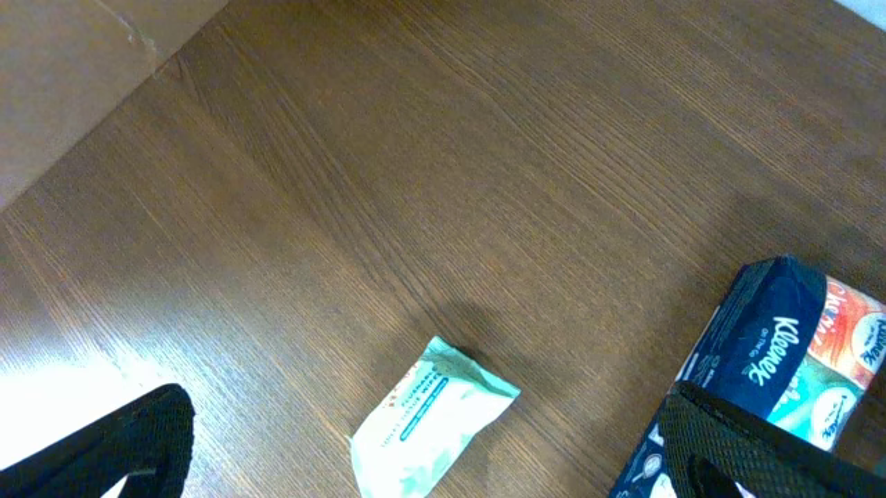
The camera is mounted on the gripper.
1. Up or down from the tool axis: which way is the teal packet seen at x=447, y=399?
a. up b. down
b
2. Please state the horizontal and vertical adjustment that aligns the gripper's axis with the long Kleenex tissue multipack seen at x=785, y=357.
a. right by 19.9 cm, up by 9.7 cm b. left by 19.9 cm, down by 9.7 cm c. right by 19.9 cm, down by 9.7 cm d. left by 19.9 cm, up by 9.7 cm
c
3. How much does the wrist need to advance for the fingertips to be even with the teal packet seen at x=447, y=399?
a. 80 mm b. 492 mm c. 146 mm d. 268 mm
c
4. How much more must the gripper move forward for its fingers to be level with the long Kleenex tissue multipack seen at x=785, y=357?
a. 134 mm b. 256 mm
a
